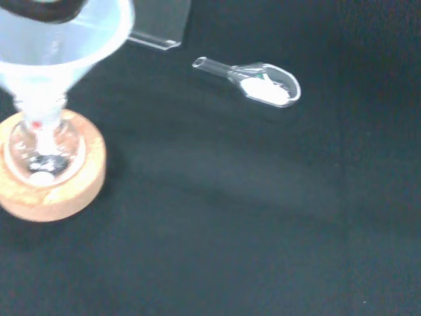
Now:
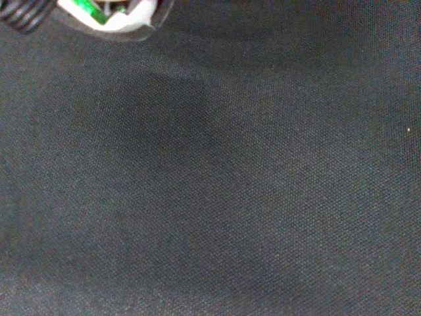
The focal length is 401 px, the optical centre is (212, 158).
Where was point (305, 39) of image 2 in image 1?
[306, 126]
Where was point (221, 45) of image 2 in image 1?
[277, 124]
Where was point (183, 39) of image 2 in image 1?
[264, 120]
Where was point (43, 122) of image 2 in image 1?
[220, 144]
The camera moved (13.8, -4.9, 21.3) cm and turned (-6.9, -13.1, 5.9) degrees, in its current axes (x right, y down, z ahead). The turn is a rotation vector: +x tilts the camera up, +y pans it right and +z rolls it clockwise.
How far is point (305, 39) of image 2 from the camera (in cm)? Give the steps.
Same point in image 1: (306, 126)
Lens distortion: small
Corrected for the turn = (306, 126) rotated by (6.9, 13.1, -5.9) degrees = (406, 56)
Disparity in x = 406 − 305 = 101 px
Pixels from centre = 406 − 212 = 194 px
Depth = (focal length × move right − pixels from centre × move ahead) ÷ disparity = (401 × 13.8 − 194 × 21.3) ÷ 101 = (5533.8 − 4132.2) ÷ 101 = 1401.6 ÷ 101 = 13.9 cm
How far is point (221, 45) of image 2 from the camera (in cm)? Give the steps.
Same point in image 1: (277, 124)
Lens distortion: small
Corrected for the turn = (277, 124) rotated by (6.9, 13.1, -5.9) degrees = (372, 58)
Disparity in x = 372 − 221 = 151 px
Pixels from centre = 372 − 212 = 160 px
Depth = (focal length × move right − pixels from centre × move ahead) ÷ disparity = (401 × 13.8 − 160 × 21.3) ÷ 151 = (5533.8 − 3408) ÷ 151 = 2125.8 ÷ 151 = 14.1 cm
